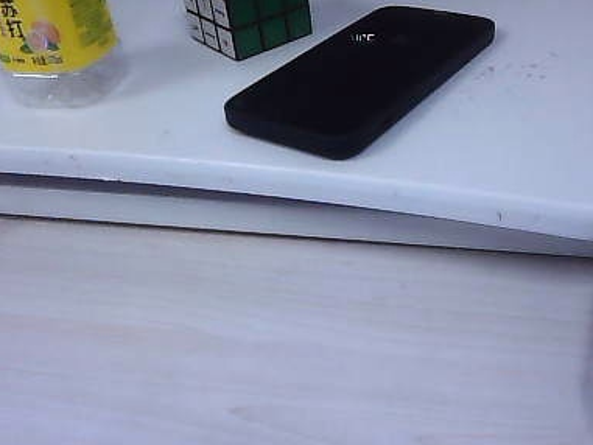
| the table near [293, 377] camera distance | 0.30 meters |
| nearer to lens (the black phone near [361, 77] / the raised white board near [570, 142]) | The raised white board |
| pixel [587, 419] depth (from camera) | 0.27 meters |
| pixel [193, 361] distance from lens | 0.32 meters |
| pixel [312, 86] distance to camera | 0.37 meters |
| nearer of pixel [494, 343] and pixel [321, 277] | Pixel [494, 343] |
